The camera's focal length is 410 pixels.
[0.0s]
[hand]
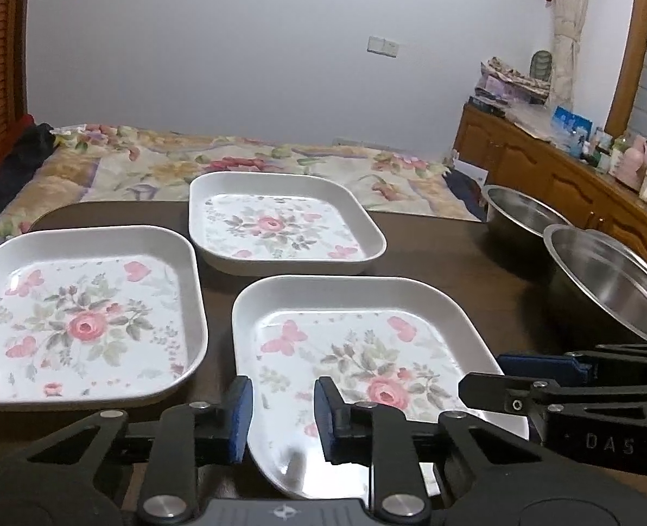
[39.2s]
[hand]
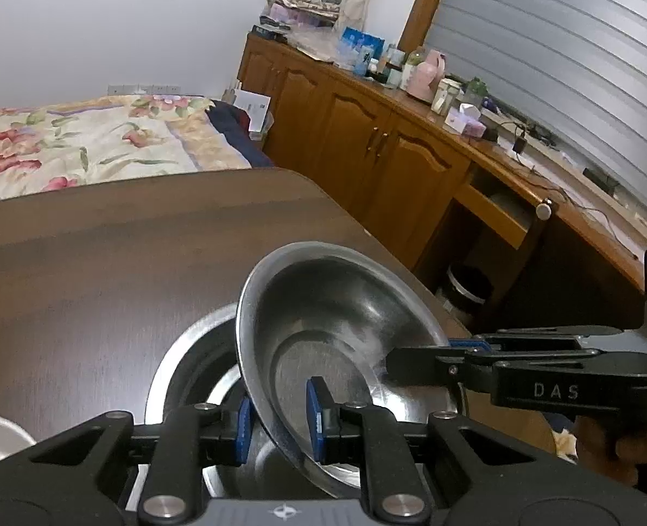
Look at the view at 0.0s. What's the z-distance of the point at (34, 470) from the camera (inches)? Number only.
2
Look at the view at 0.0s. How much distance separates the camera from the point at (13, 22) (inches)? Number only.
28
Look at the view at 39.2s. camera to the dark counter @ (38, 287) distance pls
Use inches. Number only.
10
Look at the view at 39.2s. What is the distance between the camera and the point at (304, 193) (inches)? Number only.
20
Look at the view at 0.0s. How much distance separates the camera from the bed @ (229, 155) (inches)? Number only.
49
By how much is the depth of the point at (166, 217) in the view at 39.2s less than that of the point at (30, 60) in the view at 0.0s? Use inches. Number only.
44
